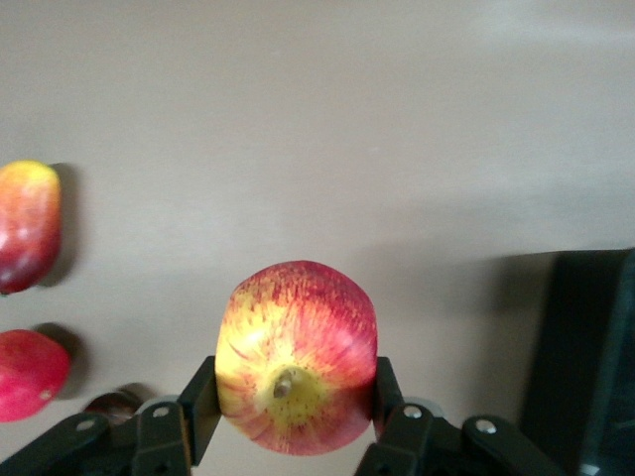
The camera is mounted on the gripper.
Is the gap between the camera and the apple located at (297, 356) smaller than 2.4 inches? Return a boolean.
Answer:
false
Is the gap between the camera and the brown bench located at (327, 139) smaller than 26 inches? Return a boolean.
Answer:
true
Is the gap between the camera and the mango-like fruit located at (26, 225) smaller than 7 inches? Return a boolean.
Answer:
false
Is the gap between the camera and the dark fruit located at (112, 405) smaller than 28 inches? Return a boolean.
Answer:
true
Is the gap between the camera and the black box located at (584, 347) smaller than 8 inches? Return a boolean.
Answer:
false
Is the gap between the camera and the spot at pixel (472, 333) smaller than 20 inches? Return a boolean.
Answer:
true
